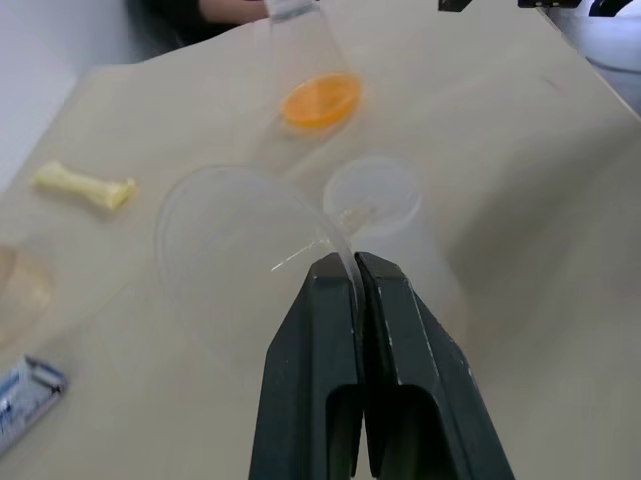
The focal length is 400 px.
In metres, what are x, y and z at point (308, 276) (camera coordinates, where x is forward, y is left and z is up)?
(0.077, 0.002, -0.007)

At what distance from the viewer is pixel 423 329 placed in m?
0.066

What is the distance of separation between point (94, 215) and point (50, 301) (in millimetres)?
121

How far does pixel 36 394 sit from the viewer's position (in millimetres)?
331

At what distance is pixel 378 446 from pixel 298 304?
0.028 m

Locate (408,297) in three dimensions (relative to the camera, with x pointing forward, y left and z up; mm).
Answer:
(71, -16, -10)

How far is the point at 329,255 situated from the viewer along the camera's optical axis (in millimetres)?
90

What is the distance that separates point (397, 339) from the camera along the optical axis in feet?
0.207

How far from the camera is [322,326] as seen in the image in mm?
65

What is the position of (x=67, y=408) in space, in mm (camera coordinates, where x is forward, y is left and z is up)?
(333, 215, -144)

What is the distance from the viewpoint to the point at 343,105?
45.0 cm

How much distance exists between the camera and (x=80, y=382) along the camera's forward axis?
34.6 centimetres

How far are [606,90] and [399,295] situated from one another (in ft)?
1.400

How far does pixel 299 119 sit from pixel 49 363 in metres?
0.360

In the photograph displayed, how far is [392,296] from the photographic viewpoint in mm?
71

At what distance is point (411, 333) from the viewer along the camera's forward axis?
0.064 m
